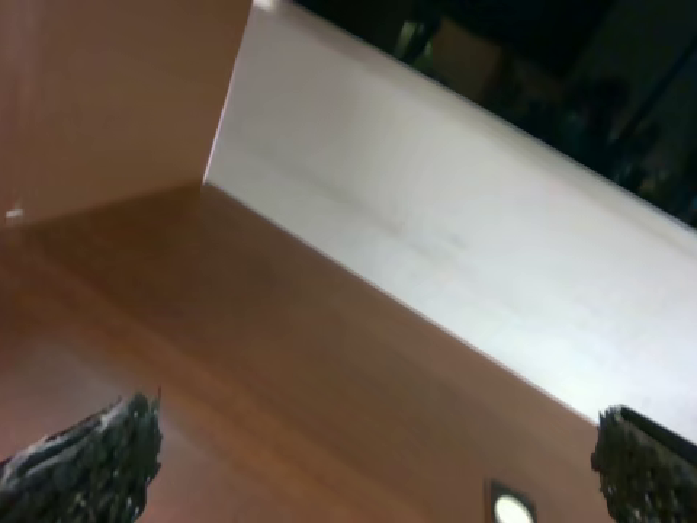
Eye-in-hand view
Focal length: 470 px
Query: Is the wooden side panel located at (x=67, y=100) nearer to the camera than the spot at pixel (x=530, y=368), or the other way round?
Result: the wooden side panel located at (x=67, y=100)
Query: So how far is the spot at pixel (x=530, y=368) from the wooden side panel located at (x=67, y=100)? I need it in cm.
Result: 85.9 centimeters
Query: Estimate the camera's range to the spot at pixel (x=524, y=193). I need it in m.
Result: 0.789 meters
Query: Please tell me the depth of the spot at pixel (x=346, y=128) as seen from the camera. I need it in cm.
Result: 87.2 centimeters
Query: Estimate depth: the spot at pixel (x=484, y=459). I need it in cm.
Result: 66.2 centimeters
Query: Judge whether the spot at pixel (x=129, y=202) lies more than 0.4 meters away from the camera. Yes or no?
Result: yes
